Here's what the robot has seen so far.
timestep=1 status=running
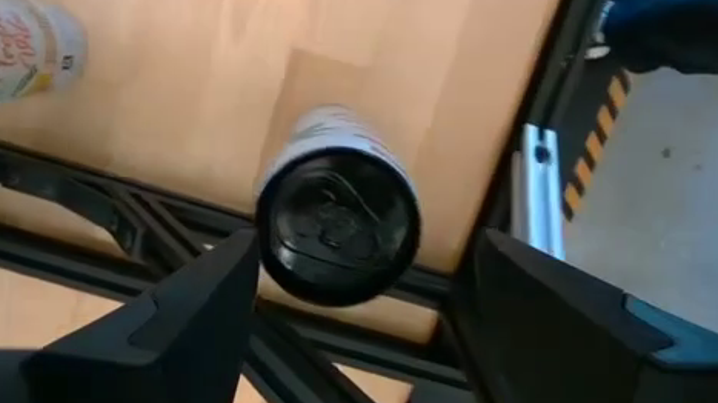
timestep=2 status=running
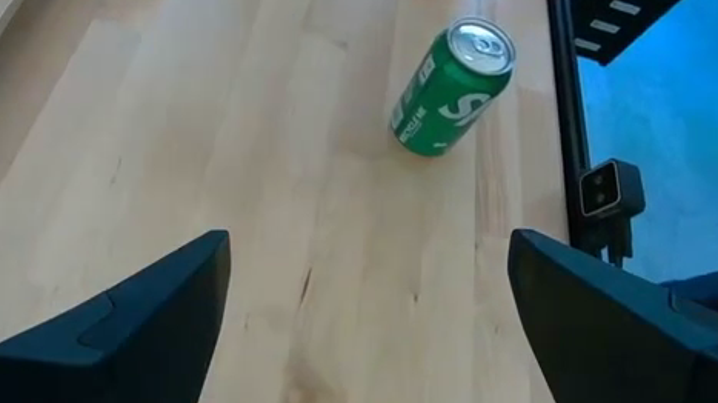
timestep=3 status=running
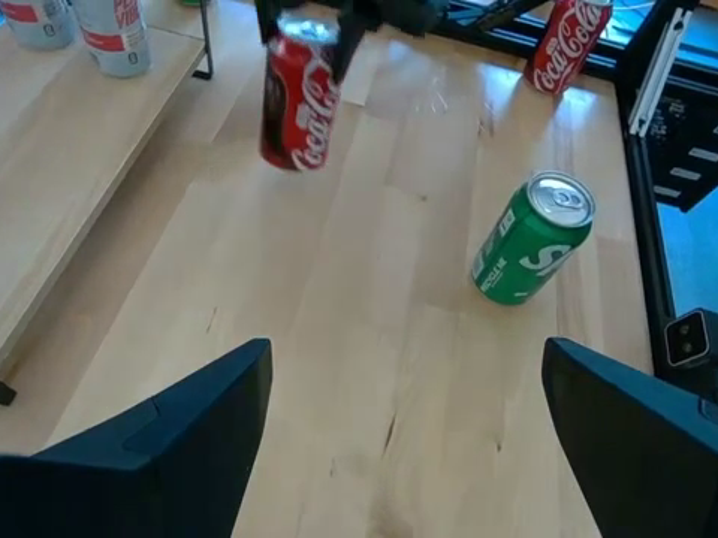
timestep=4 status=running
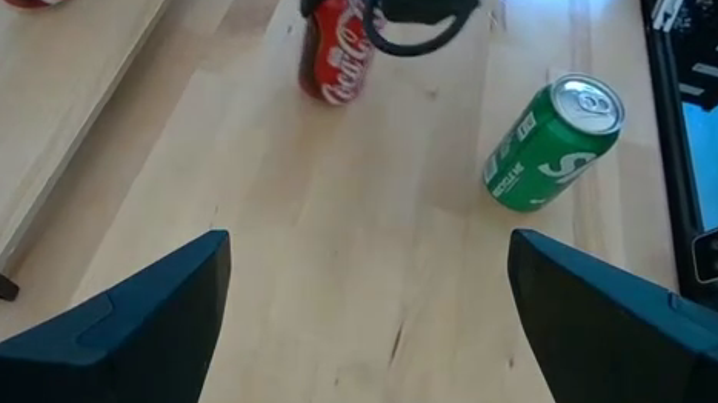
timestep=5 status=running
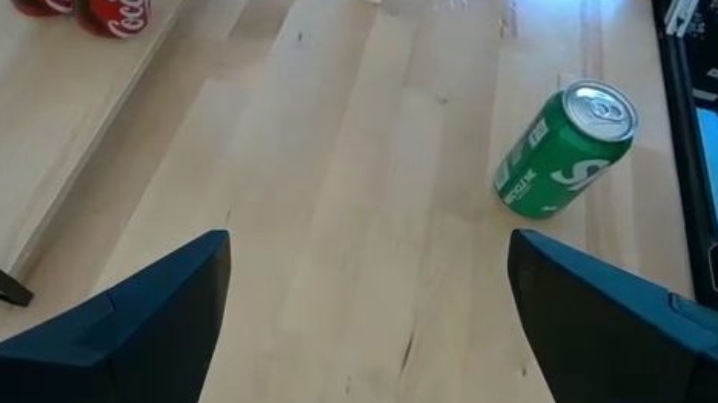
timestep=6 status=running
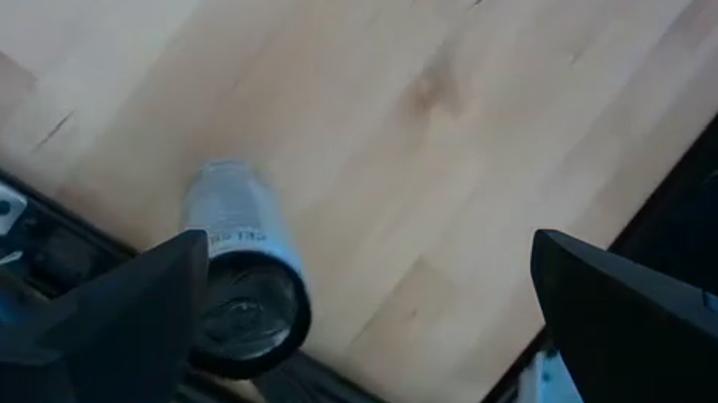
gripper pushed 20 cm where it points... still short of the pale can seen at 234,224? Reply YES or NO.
NO

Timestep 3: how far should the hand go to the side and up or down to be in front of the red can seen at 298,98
5.9 cm left and 5.6 cm up, then it's aligned.

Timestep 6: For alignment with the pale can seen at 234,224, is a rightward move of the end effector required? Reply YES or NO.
NO

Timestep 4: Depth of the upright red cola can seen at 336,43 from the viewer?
The camera is 41.0 cm from the upright red cola can seen at 336,43.

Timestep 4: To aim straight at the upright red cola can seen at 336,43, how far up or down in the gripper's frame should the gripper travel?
I'd say 0.8 cm up.

